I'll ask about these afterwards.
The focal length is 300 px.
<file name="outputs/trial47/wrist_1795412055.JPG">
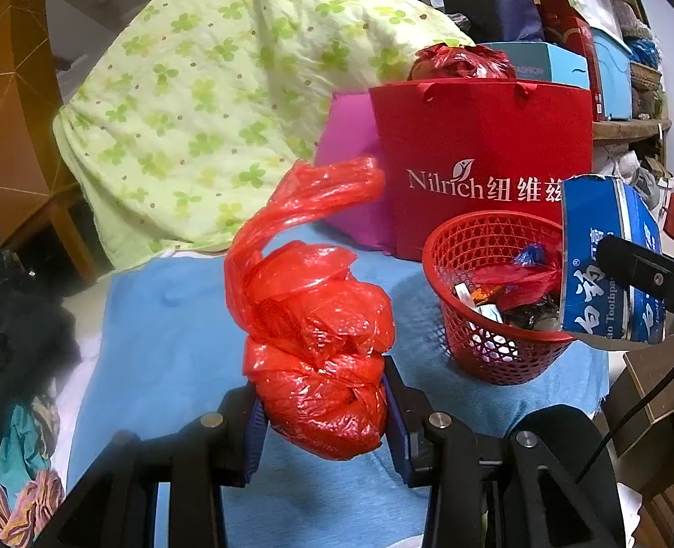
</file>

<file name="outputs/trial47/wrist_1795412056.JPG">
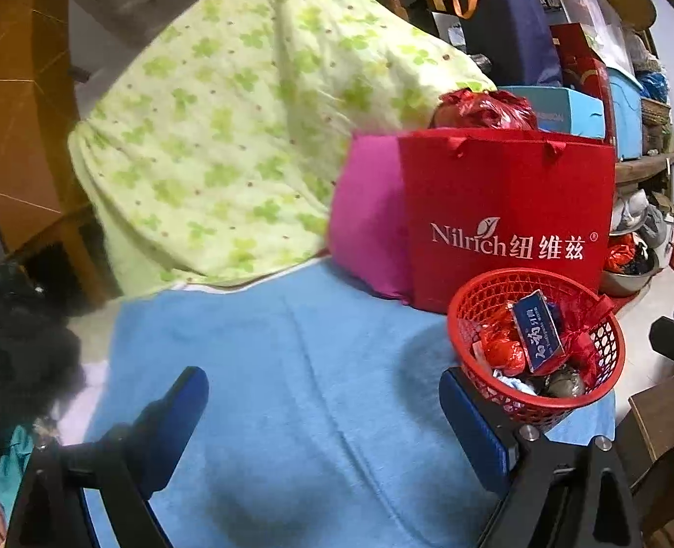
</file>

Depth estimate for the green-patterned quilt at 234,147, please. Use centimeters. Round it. 98 cm
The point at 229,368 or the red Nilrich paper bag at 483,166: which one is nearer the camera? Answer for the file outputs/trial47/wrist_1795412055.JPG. The red Nilrich paper bag at 483,166
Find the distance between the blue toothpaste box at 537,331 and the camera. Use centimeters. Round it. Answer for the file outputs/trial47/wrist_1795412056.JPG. 29 cm
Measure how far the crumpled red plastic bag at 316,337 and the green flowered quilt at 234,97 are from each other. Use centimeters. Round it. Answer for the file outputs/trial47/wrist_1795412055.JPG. 112 cm
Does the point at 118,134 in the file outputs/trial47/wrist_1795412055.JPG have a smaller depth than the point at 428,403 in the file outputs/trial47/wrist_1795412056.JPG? No
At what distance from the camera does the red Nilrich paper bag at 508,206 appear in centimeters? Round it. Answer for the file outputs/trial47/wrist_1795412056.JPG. 35 cm
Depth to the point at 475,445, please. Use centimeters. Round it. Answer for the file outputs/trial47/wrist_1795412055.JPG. 6 cm
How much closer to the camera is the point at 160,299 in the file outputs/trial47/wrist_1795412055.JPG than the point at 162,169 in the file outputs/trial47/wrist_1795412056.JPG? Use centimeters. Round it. 24 cm
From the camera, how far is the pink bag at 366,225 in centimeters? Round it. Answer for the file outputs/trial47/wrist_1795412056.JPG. 62 cm
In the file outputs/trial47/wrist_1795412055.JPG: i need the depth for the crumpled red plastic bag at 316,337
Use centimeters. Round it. 8 cm
